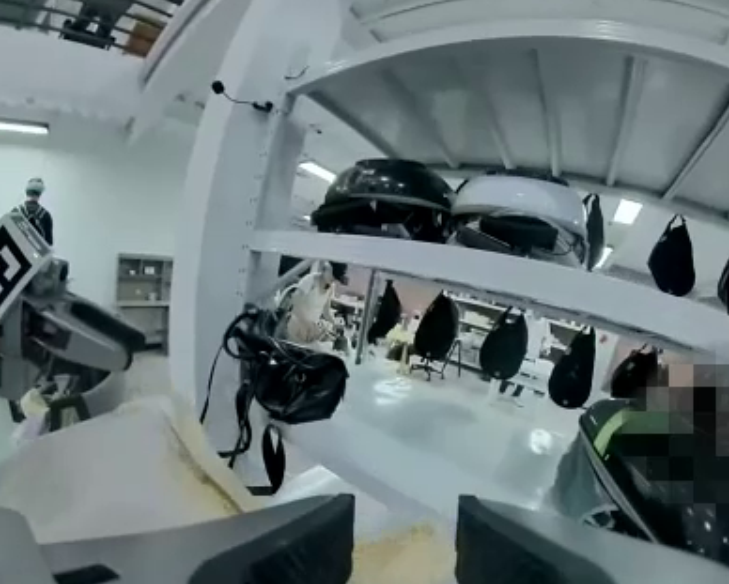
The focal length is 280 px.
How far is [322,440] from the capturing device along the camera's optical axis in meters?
0.59

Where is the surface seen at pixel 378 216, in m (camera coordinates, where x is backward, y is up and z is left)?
(-0.589, 0.153, -0.026)

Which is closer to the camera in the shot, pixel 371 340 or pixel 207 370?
pixel 207 370

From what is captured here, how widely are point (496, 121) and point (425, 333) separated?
2.433ft

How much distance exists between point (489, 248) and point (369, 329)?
2.713 ft

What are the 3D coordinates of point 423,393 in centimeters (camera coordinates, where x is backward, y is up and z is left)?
(-103.2, -38.9, -22.4)

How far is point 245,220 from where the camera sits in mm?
776

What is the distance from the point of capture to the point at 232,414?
75.8 cm

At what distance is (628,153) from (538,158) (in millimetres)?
278

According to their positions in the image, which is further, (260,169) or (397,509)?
(260,169)

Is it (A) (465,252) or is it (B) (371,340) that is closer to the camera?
(A) (465,252)

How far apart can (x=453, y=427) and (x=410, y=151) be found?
96.0 cm

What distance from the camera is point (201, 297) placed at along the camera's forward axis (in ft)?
2.37

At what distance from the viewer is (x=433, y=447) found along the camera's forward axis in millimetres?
606

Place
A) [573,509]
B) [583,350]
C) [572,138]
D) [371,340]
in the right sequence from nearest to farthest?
1. [573,509]
2. [572,138]
3. [583,350]
4. [371,340]

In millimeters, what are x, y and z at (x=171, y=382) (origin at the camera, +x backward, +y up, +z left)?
(-844, -264, 644)

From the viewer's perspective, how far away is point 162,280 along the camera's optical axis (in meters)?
3.79

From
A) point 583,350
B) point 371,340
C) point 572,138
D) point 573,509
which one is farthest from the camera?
point 371,340

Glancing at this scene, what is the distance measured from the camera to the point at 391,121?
0.84 metres

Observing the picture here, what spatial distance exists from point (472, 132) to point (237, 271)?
2.499ft

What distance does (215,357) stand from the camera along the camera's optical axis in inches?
29.82

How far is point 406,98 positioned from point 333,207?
1.248 ft

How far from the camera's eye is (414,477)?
48.0 centimetres
